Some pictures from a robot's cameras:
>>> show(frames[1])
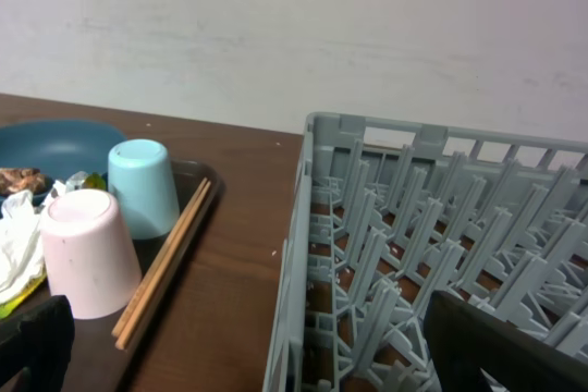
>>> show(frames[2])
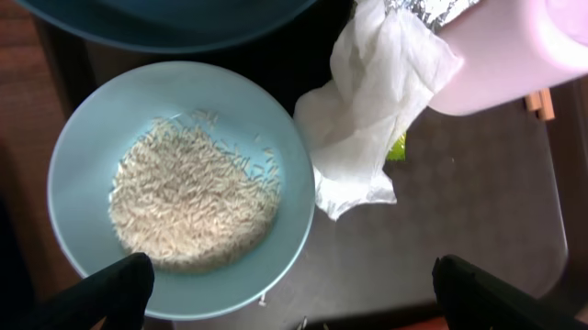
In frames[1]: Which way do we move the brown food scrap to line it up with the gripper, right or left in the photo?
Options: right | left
right
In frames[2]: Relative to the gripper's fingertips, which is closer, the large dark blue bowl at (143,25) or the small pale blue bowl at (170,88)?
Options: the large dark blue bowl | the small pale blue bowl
the small pale blue bowl
